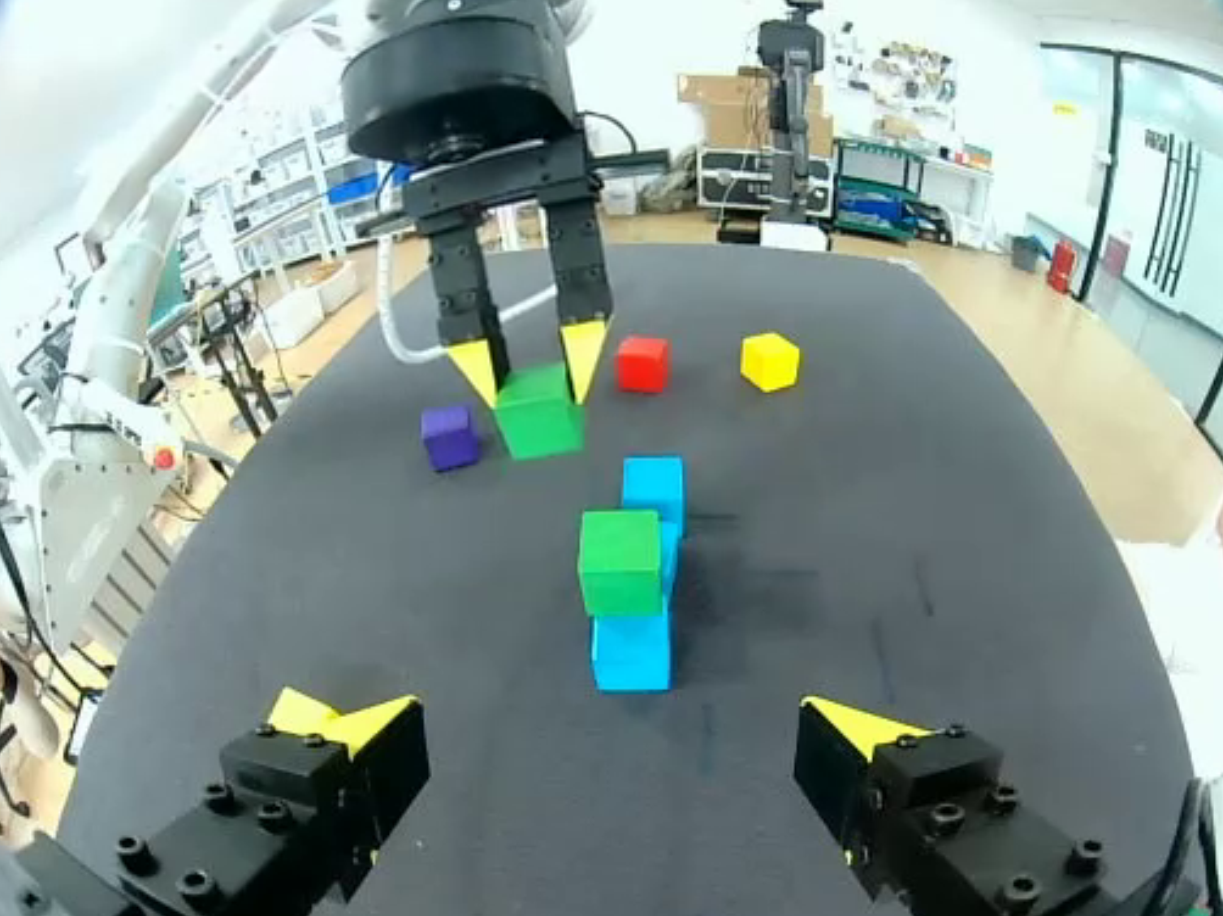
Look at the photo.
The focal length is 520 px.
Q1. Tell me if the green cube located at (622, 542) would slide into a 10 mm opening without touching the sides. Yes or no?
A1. No.

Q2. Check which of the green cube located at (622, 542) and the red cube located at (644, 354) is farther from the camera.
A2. The red cube.

